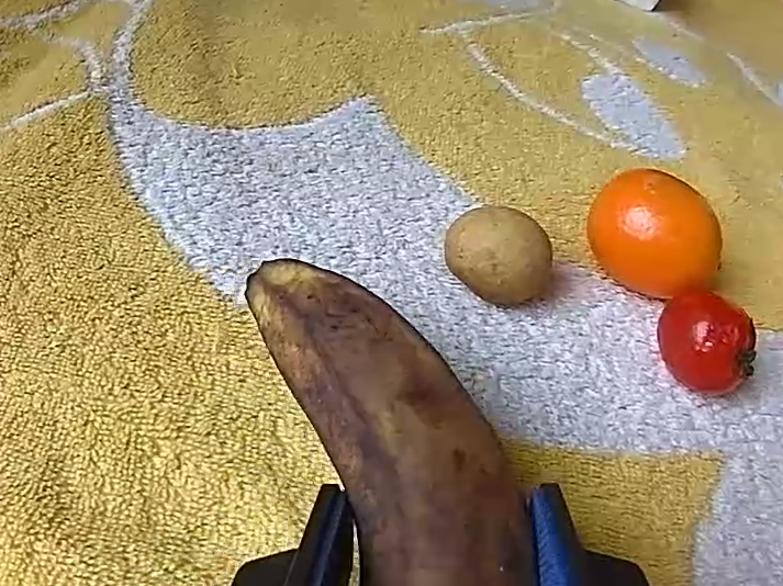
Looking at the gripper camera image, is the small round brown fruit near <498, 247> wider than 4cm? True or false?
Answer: false
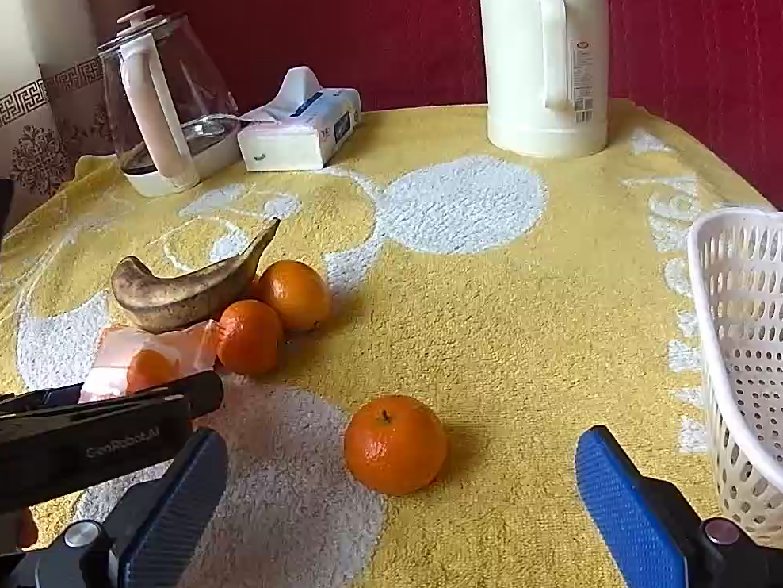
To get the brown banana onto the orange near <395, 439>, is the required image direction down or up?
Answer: down
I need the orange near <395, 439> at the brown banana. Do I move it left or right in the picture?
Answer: left
